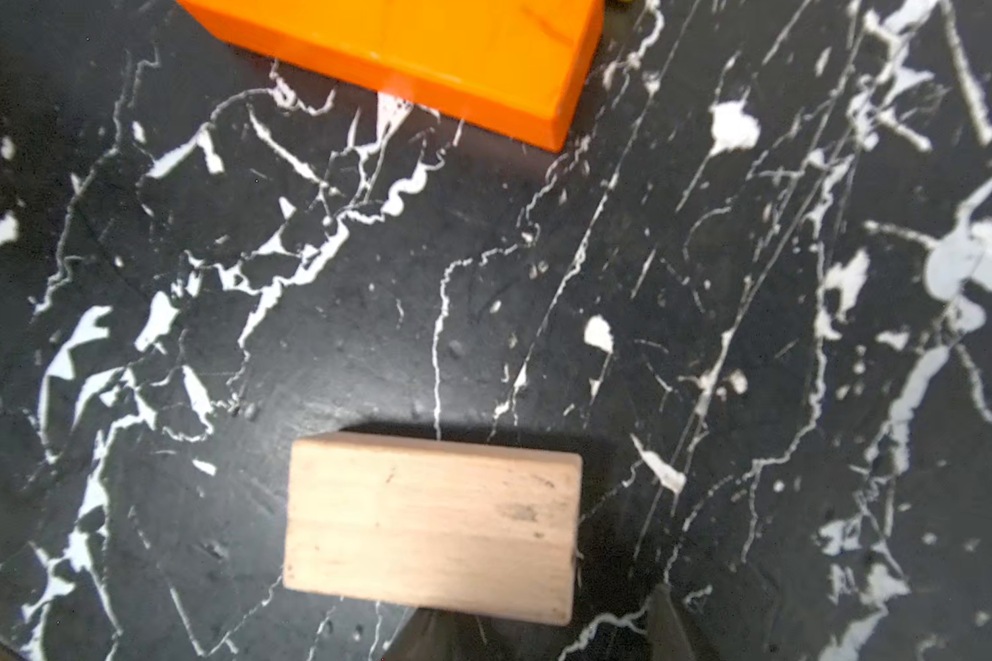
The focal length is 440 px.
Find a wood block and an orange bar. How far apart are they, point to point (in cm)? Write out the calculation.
Wood block: pixel (423, 522), depth ≈ 8.0 cm
Orange bar: pixel (476, 42), depth ≈ 8.8 cm
Difference in the image plane ≈ 8.7 cm
Depth difference = 8.8 - 8.0 = 0.8 cm
Total distance = √(difference in the image plane² + depth difference²) = √(8.7² + 0.8²) = 8.7 cm
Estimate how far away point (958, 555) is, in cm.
9.2
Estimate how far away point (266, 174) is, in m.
0.11
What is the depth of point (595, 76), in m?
0.10
